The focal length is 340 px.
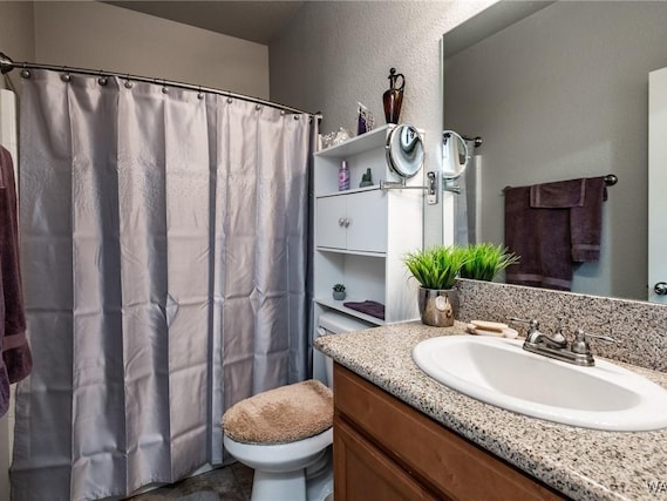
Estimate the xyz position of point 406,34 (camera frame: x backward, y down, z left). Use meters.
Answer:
(-1.47, -0.94, -0.32)

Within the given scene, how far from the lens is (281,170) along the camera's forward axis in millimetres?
1850

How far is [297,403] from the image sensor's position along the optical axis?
1379 mm

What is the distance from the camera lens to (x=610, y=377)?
693 millimetres

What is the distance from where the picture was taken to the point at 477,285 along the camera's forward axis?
3.77 ft

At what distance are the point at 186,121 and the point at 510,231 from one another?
1.47 meters

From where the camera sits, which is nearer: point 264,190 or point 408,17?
point 408,17

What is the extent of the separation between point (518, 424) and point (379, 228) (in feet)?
3.00

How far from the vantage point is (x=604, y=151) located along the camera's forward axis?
87cm

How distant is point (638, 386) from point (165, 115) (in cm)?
185

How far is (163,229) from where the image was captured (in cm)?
156

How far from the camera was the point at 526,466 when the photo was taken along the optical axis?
0.47 metres

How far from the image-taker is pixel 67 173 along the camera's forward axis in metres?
1.43

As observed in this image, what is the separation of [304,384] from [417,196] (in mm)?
972

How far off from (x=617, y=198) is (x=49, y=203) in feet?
6.45

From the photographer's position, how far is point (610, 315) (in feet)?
2.72

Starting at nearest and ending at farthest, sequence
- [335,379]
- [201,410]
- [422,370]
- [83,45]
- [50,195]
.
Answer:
[422,370] < [335,379] < [50,195] < [201,410] < [83,45]

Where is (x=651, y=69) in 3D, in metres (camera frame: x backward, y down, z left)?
(-0.80, -0.43, -0.75)

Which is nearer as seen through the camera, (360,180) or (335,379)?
(335,379)

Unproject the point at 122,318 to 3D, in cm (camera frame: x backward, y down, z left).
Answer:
(-148, 29, 91)

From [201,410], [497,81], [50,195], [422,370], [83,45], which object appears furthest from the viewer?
[83,45]

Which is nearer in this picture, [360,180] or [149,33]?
[360,180]

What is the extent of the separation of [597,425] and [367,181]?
1291 millimetres
